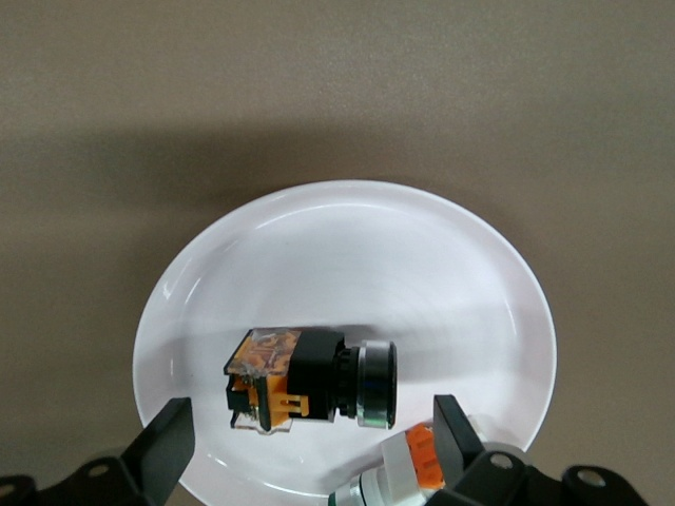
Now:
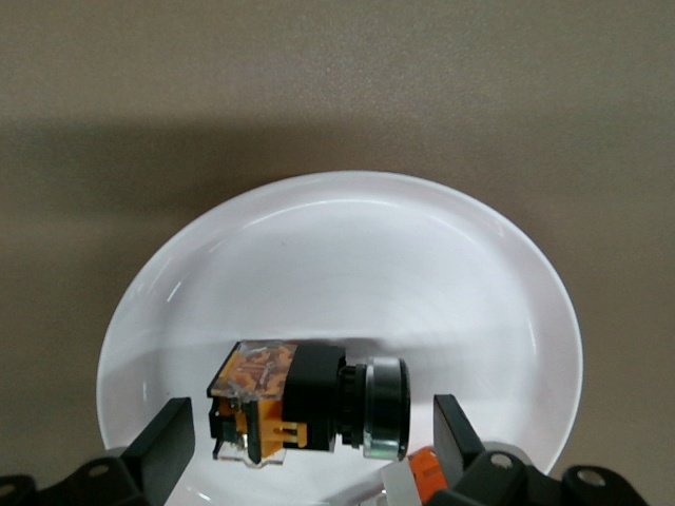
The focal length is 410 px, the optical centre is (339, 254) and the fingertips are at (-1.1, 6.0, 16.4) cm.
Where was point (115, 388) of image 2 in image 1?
[148, 370]
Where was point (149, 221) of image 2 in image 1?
[173, 226]
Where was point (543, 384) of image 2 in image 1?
[523, 364]
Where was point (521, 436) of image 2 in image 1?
[506, 412]
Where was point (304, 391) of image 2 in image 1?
[306, 369]
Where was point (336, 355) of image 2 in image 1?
[335, 339]
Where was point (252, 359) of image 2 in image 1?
[262, 344]
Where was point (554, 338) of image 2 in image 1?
[530, 323]
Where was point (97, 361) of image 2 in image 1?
[132, 348]
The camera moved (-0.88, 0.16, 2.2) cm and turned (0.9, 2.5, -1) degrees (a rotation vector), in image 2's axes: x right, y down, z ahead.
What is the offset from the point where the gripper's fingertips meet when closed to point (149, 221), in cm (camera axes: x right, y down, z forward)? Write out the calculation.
In image 1: (173, 226)
Lens distortion: small
Without the rotation = (173, 226) rotated by (-0.9, -2.5, 1) degrees = (152, 229)
Parallax in y = 229 - 221 = 8 px, too small to triangulate
Depth ≈ 14.7 cm
Right of the camera = (x - centre x) * depth / focal length = (149 - 339) * 14.7 / 410 = -6.8 cm
Down from the camera = (y - centre y) * depth / focal length = (221 - 254) * 14.7 / 410 = -1.2 cm
From the fingertips = (right, down, depth) - fingertips = (-6.8, -1.2, 14.7) - (-1.1, 6.0, 16.4) = (-5.7, -7.2, -1.7) cm
Would the fingertips close on that exact spot? no
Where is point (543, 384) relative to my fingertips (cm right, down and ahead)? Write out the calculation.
In image 1: (523, 364)
Lens distortion: small
Without the rotation = (523, 364) rotated by (-0.9, -2.5, 1) degrees = (501, 372)
Parallax in x = 501 - 543 = -42 px
Pixels from centre = 501 - 339 = 162 px
Depth = (focal length * move right - pixels from centre * move ahead) / parallax = (410 * (-0.88) - 162 * 2.2) / (-42) = (-360.8 - 356.4) / (-42) = -717.2 / (-42) = 17.1 cm
Right of the camera = (x - centre x) * depth / focal length = (543 - 339) * 17.1 / 410 = 8.5 cm
Down from the camera = (y - centre y) * depth / focal length = (384 - 254) * 17.1 / 410 = 5.4 cm
From the fingertips = (right, down, depth) - fingertips = (8.5, 5.4, 17.1) - (-1.1, 6.0, 16.4) = (9.6, -0.6, 0.7) cm
Would the fingertips close on that exact spot? no
